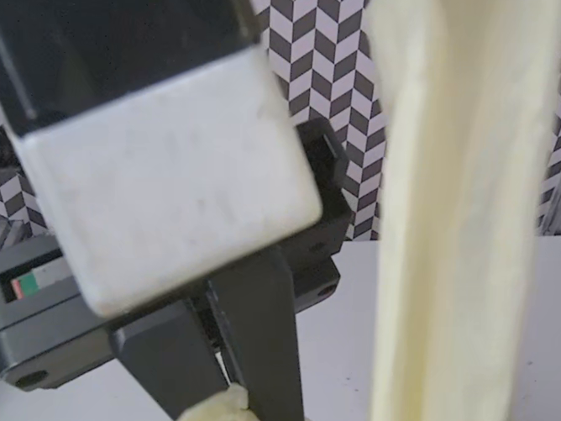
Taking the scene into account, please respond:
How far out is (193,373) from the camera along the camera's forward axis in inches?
4.94

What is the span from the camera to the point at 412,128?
6.4 cm

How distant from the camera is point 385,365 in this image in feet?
0.213

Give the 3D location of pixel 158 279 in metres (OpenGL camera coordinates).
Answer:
(-0.014, -0.008, -0.064)

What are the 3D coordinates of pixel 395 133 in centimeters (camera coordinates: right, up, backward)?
(1.3, 0.7, -6.6)

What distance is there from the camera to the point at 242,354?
0.126m

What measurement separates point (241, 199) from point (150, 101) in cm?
1.4

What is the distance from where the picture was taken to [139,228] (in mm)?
63

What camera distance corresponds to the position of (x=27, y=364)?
0.392ft

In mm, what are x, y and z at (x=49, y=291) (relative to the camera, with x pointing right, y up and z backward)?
(-52, -18, -126)

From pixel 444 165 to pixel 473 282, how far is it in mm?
12

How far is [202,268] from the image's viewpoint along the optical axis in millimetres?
66

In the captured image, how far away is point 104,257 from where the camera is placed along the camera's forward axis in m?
0.063

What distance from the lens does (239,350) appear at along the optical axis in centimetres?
12.6
